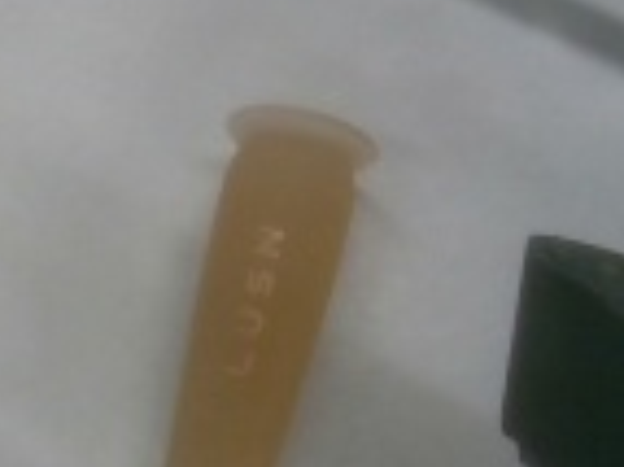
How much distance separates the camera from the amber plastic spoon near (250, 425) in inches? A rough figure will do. 5 inches.
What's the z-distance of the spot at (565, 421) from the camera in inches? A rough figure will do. 4 inches.
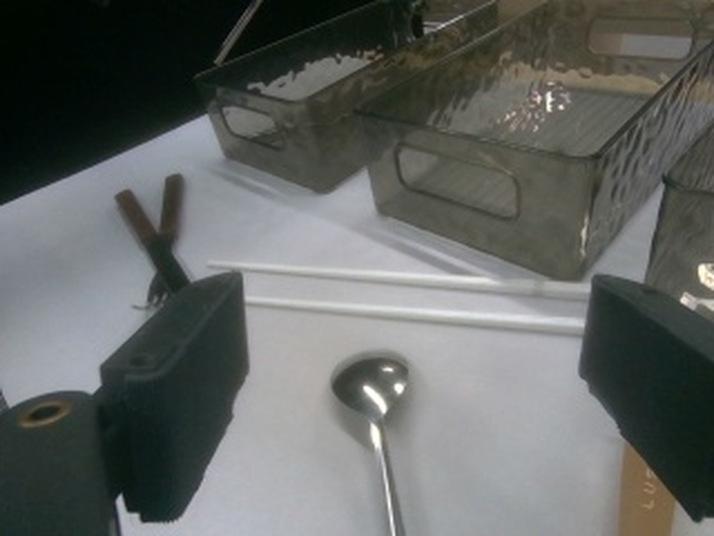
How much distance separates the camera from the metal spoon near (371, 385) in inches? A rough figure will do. 9 inches.
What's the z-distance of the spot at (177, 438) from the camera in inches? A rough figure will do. 3 inches.
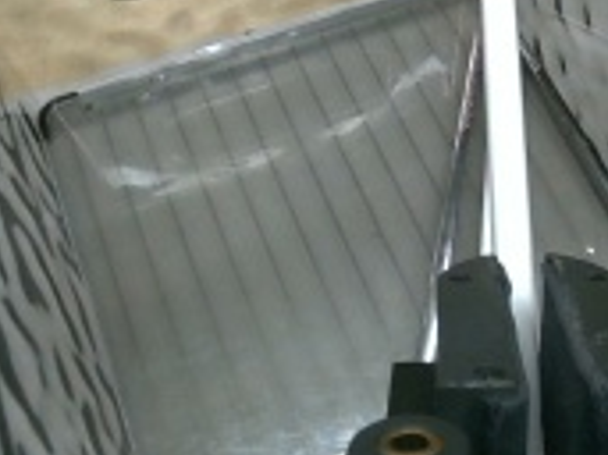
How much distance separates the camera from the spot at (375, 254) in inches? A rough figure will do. 9 inches.
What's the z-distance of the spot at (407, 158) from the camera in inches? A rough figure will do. 9 inches.
